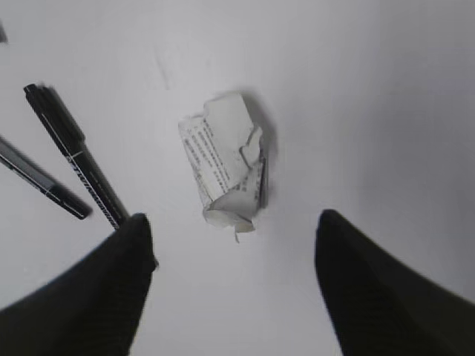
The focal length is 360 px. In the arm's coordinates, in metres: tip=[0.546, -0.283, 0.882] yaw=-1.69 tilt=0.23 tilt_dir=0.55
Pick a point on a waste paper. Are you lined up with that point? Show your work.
Waste paper: at (227, 164)
Spot straight below the gripper: (256, 165)
Error right in the picture ≈ -0.018 m
Error up in the picture ≈ 0.001 m
Picture right, in the arm's axes = (cos(yaw), sin(yaw)) = (cos(-1.69), sin(-1.69)) = (-0.119, -0.993)
Picture up, in the arm's axes = (-sin(yaw), cos(yaw)) = (0.993, -0.119)
Move = error right × picture right + error up × picture up = -0.018 × (-0.119, -0.993) + 0.001 × (0.993, -0.119) = (0.003, 0.018) m
New position = tip + move = (0.546, -0.283) + (0.003, 0.018) = (0.549, -0.265) m
Length of the move = √(0.003² + 0.018²) = 0.018 m
Lined up (within 0.02 m)? 0.018 < 0.02, so yes
